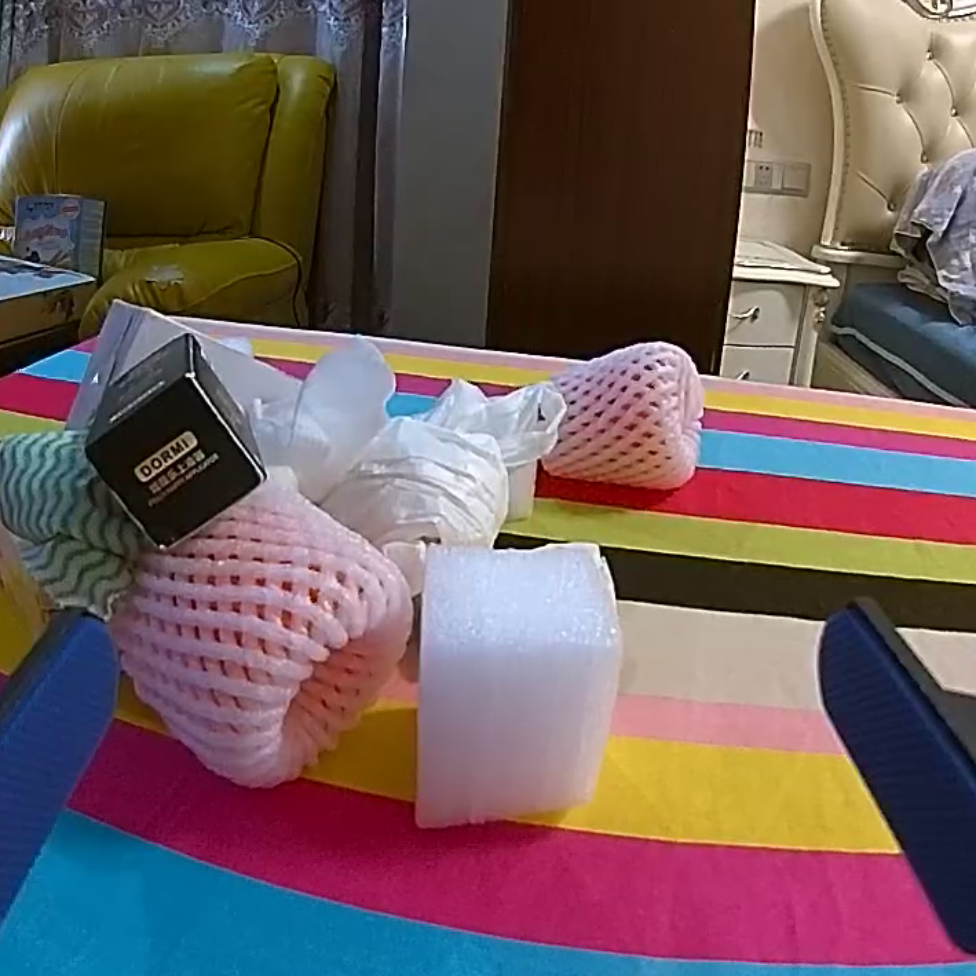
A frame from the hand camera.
[request] need width of the white foam block seen at (522, 647)
[reply] 5.1cm or so.
[request] What distance is there between the white foam block seen at (522, 647) and the yellow armchair seen at (200, 156)?
[reply] About 160.9cm, straight-line.
[request] For this image, determine the depth of the yellow armchair.
[reply] Around 161.8cm.
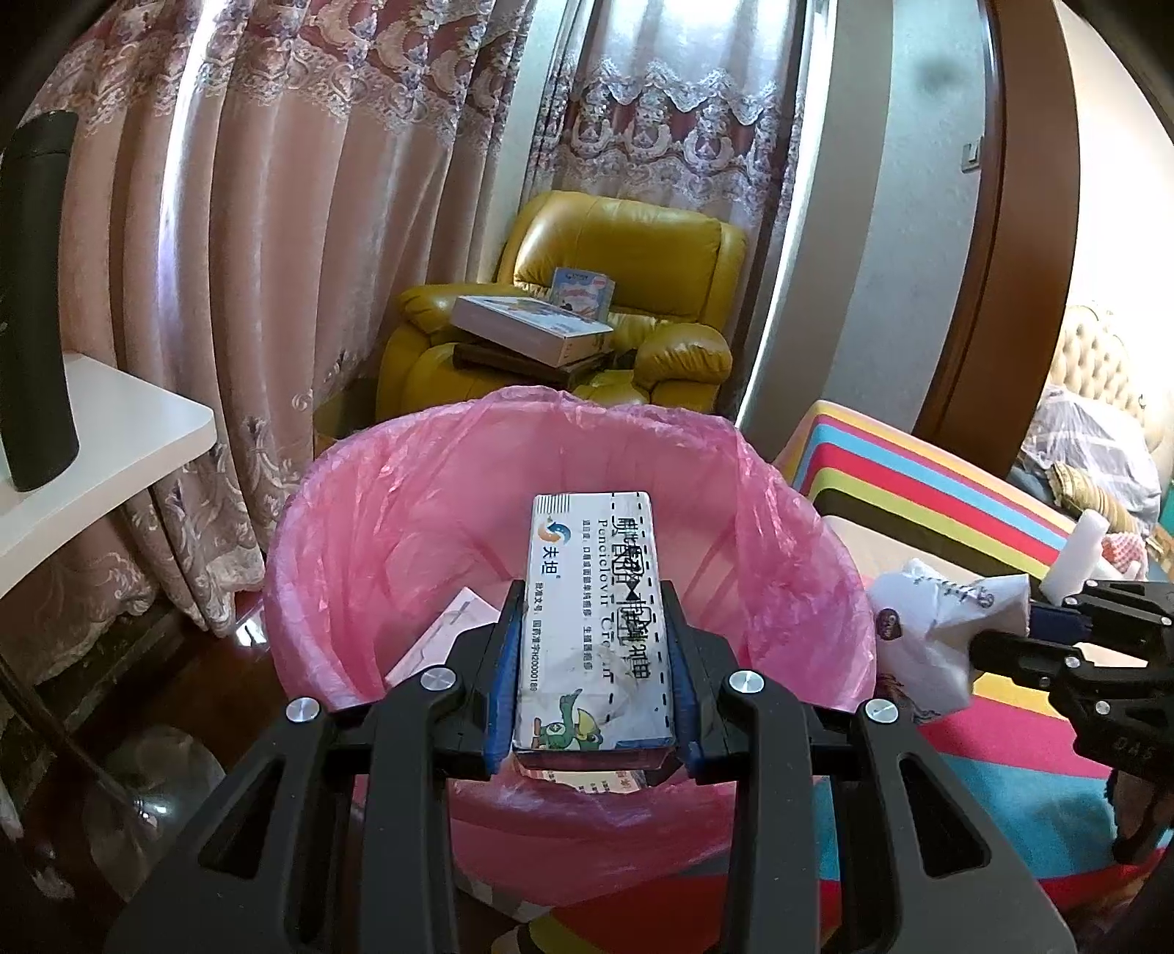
[request] need width of the white box seen at (593, 660)
[reply] 3.2cm or so.
[request] What distance is there between the yellow armchair seen at (674, 263) and the white box seen at (593, 660)?
[reply] About 149.1cm, straight-line.
[request] For this image, determine the depth of the white box seen at (593, 660).
[reply] Around 9.2cm.
